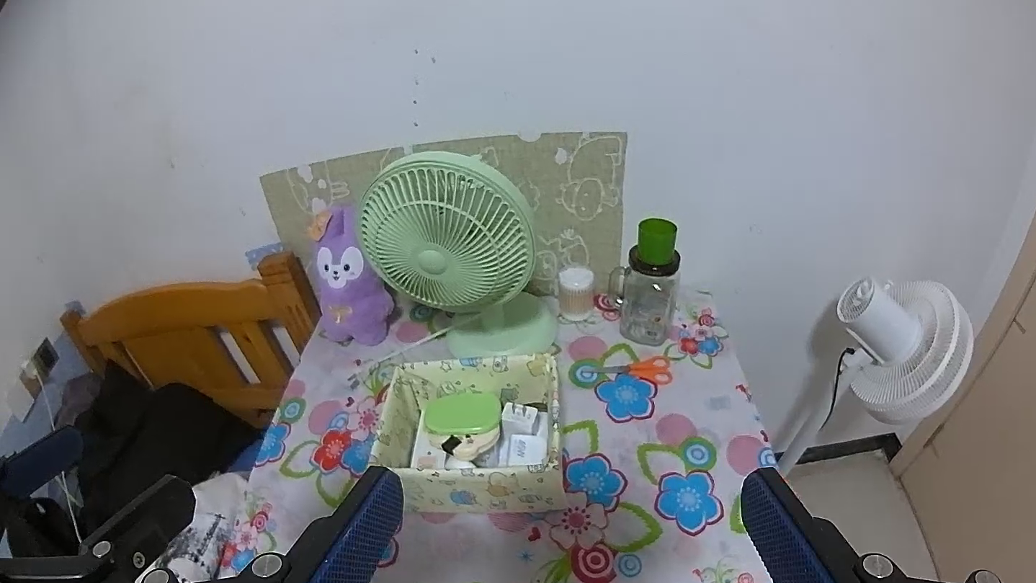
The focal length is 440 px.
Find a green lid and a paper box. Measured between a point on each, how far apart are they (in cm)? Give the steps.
Green lid: at (655, 234), depth: about 55.0 cm
Paper box: at (532, 488), depth: about 42.2 cm
Difference across the image: about 32.0 cm
Depth difference = 55.0 - 42.2 = 12.8 cm
Straight-line distance = sqrt(difference across the image^2 + depth difference^2) = sqrt(32.0^2 + 12.8^2) = 34.5 cm
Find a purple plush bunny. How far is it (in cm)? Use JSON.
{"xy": [356, 303], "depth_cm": 63.1}
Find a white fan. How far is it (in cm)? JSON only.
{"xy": [912, 328], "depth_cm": 62.0}
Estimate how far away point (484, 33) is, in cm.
46.7
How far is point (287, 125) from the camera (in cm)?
51.1
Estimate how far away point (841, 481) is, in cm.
124.5
